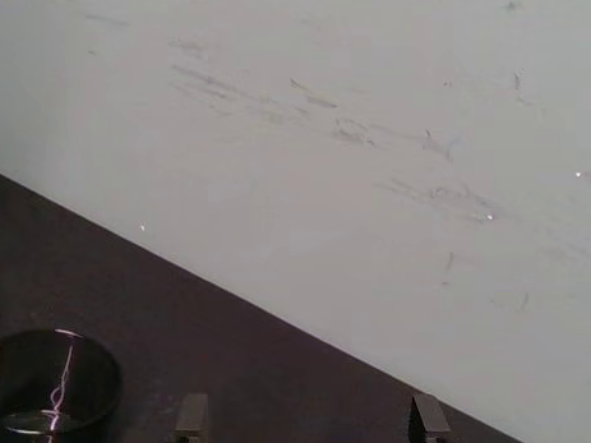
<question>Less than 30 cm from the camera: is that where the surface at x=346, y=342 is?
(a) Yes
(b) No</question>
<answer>b</answer>
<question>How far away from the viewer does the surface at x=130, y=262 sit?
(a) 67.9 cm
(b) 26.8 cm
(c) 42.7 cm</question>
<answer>c</answer>
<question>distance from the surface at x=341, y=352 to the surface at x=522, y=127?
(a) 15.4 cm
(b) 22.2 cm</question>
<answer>b</answer>
